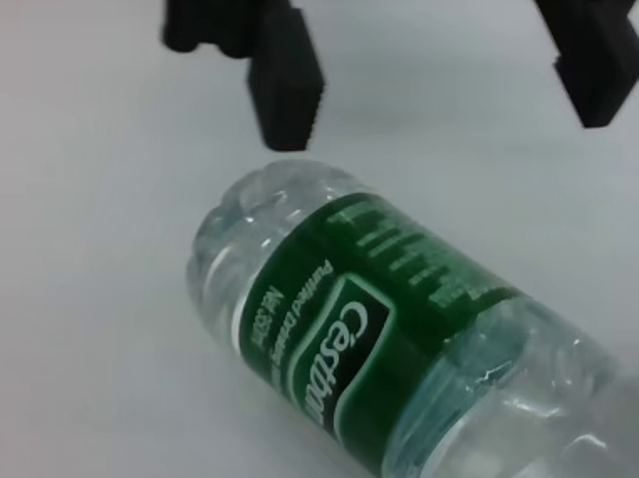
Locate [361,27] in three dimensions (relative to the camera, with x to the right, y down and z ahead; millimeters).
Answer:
(18, -91, 437)

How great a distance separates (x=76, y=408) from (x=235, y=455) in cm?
4.9

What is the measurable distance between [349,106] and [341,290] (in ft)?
0.53

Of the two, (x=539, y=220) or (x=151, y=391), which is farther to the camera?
(x=539, y=220)

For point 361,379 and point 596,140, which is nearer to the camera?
point 361,379

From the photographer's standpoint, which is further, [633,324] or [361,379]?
[633,324]

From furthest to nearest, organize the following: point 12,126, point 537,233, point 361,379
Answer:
point 12,126 → point 537,233 → point 361,379

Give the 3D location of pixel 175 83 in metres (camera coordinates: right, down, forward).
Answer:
(-0.056, -0.061, 0.409)

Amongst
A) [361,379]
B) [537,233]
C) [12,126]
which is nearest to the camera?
[361,379]

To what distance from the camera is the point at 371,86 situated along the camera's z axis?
406mm

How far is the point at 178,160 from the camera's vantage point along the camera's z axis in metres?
0.37

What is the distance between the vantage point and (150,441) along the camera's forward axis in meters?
0.28

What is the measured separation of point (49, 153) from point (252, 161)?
72 mm

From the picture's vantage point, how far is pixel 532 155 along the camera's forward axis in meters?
0.37

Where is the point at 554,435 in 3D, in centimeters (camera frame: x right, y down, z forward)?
(5.2, 4.4, 22.2)

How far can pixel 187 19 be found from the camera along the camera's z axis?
8.02 inches

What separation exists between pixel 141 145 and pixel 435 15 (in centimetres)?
14.6

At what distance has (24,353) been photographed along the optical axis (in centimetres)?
30.9

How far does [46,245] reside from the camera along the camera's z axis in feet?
1.12

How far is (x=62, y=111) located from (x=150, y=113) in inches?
1.26

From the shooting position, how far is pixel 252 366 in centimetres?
27.1

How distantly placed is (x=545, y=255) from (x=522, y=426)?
0.392ft

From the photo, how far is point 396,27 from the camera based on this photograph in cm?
43.7
